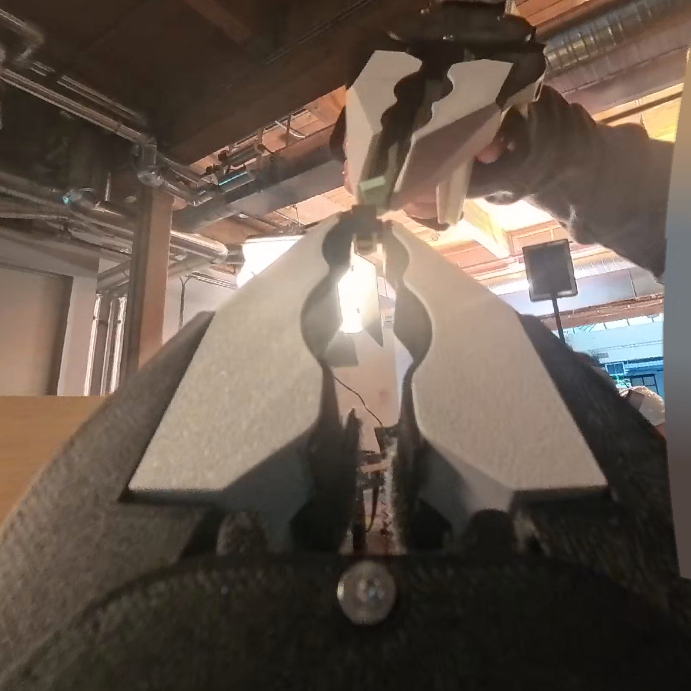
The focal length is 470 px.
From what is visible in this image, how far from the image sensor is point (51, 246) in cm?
391.8

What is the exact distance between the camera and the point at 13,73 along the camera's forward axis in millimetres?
2328

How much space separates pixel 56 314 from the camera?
4047 millimetres

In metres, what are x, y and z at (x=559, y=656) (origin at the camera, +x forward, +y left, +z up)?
(0.050, -0.021, -0.029)

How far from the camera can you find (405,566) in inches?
2.24

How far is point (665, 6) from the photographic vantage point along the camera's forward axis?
5.718 feet

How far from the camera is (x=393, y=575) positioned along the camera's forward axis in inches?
2.22

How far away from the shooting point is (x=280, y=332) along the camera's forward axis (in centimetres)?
9.2

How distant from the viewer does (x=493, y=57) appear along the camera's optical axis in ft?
0.629

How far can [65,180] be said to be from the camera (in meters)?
3.349

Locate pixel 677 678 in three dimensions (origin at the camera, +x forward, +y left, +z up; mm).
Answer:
(48, -31, -30)
